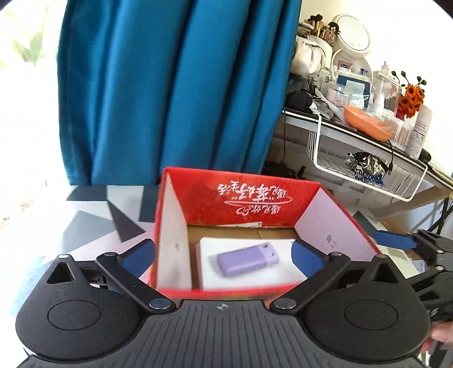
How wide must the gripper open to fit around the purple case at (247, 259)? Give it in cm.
3.9 centimetres

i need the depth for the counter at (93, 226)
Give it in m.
0.349 metres

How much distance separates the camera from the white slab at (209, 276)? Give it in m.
0.277 metres

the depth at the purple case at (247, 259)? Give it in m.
0.287 metres

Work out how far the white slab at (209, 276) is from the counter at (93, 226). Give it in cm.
24.6 centimetres

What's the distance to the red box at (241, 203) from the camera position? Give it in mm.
385 millimetres

